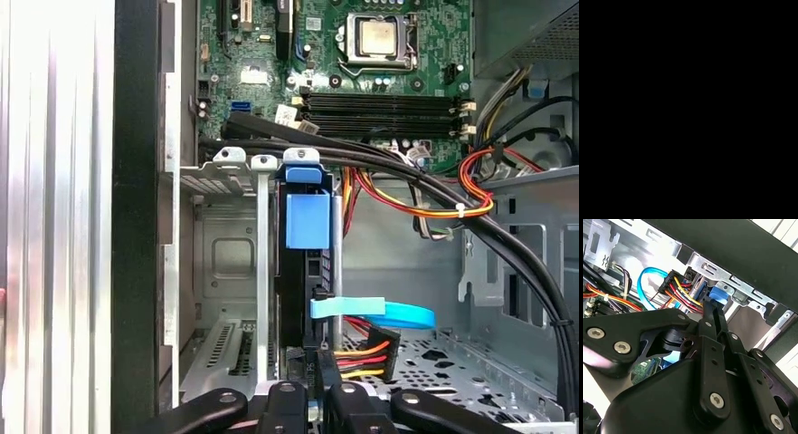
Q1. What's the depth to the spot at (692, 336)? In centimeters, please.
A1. 11.2

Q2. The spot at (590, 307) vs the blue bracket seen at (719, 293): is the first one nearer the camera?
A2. no

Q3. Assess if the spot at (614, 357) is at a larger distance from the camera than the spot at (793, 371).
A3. no

